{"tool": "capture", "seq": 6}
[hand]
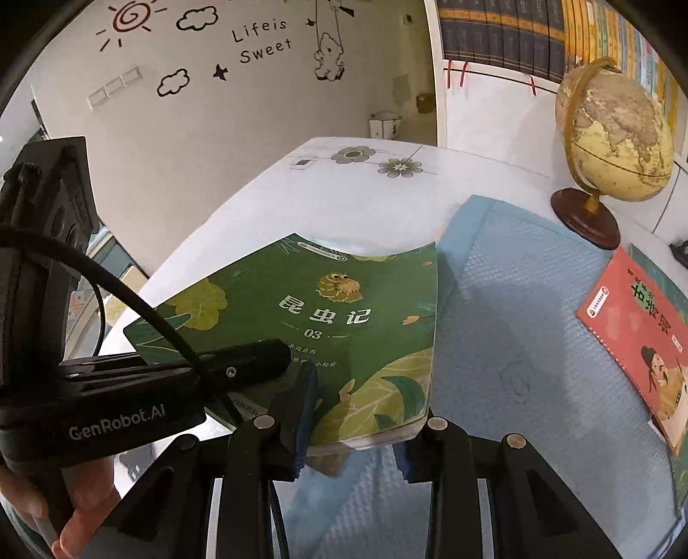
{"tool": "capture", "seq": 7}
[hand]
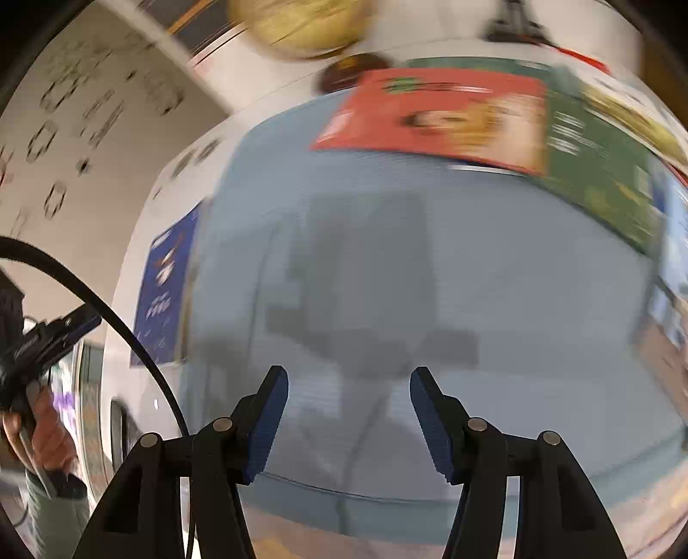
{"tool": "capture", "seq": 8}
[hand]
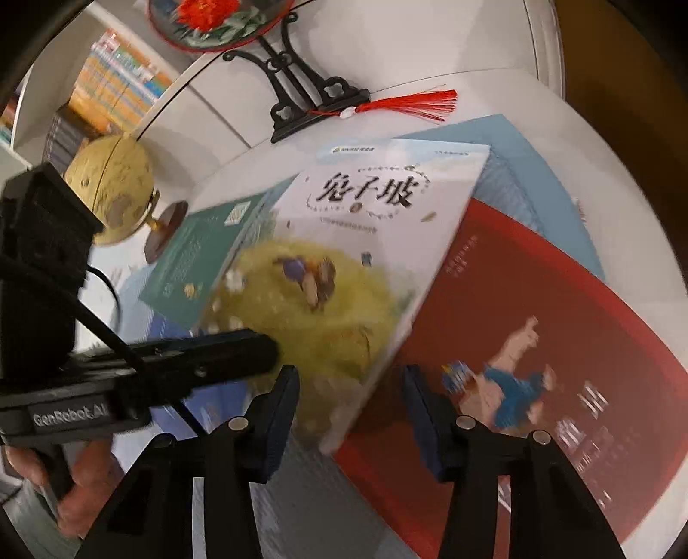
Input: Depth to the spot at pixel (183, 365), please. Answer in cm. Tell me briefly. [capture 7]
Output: Somewhere near 24.4 centimeters.
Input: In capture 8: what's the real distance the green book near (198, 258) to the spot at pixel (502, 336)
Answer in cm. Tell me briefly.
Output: Somewhere around 29.8 centimeters.
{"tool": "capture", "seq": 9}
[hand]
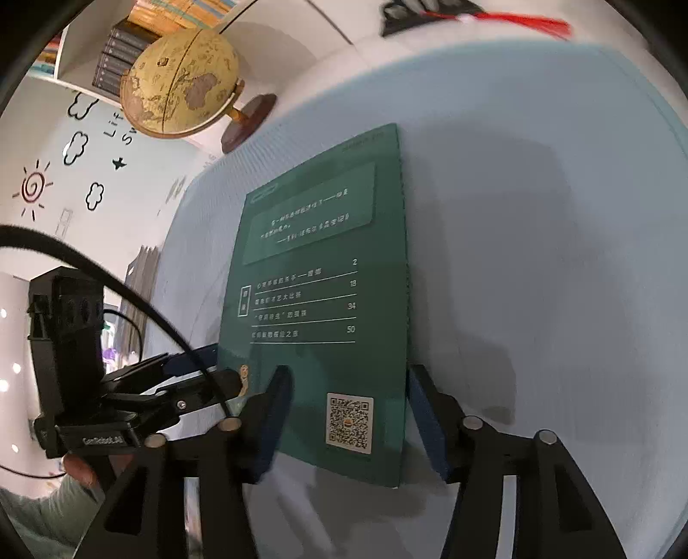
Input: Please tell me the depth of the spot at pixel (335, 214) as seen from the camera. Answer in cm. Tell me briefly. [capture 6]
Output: Maybe 35.4 centimeters.
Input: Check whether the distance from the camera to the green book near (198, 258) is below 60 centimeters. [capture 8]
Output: yes
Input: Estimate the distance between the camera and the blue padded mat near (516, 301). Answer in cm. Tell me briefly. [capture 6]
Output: The blue padded mat near (516, 301) sits about 21.9 centimeters away.
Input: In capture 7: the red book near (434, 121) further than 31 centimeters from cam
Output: no
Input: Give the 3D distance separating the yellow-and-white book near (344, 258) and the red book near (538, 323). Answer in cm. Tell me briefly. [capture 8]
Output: About 11.9 centimeters.
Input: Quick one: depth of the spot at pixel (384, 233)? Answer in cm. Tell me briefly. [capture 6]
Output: 31.2 centimeters from the camera.
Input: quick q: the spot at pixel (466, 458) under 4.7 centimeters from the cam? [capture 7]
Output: no
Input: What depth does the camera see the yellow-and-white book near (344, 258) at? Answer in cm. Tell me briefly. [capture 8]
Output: 16.6 centimeters or so.
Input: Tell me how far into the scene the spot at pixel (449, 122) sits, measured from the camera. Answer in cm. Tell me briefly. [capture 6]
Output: Close to 38.6 centimeters.
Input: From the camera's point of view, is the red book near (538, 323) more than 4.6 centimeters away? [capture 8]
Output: yes
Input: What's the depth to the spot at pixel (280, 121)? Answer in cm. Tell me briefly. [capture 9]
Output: Estimated at 28.0 centimeters.
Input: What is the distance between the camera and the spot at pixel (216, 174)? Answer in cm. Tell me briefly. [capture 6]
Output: About 111.6 centimeters.
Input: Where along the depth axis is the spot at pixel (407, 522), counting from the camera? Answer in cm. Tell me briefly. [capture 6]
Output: Estimated at 13.6 centimeters.
